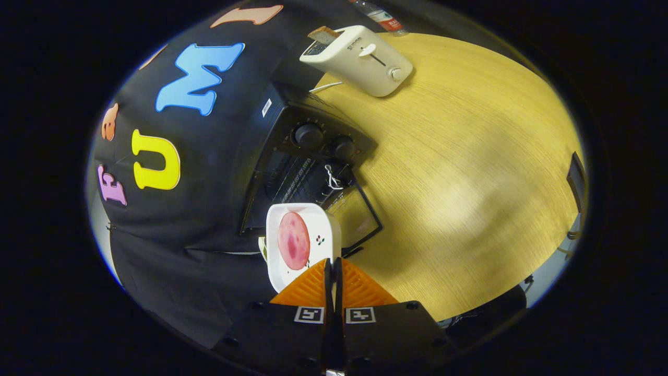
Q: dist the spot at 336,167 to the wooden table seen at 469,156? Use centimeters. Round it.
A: ~23 cm
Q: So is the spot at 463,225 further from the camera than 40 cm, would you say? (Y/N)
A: N
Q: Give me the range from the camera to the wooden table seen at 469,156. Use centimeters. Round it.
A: Roughly 19 cm.
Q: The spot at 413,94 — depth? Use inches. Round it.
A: 10 in.
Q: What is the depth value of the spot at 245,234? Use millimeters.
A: Close to 348 mm.
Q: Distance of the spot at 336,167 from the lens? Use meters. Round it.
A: Close to 0.30 m.
